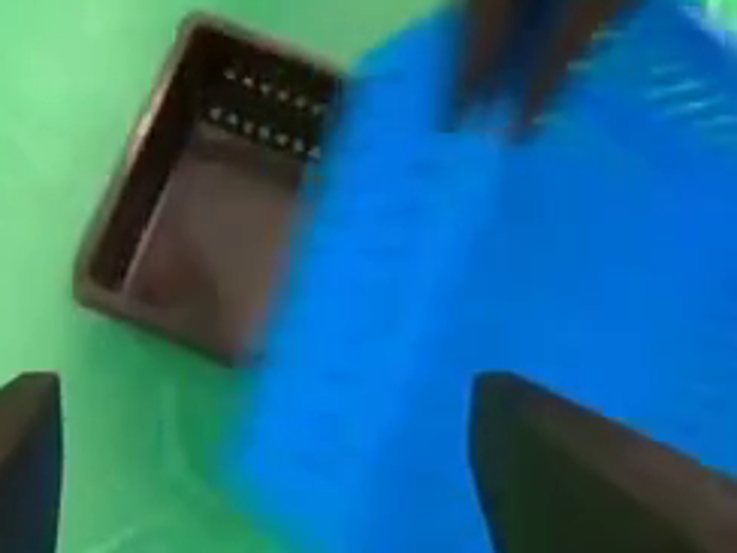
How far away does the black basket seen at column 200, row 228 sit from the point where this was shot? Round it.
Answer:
15 inches
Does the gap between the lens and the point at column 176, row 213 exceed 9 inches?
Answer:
Yes
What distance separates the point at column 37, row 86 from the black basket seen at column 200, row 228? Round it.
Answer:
3 inches
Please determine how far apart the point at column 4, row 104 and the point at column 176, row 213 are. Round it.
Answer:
3 inches
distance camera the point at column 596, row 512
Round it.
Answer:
3 inches
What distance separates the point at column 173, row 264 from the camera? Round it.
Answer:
14 inches
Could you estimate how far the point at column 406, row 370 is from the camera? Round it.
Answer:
5 inches
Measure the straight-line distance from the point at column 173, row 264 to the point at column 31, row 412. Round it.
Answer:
11 inches
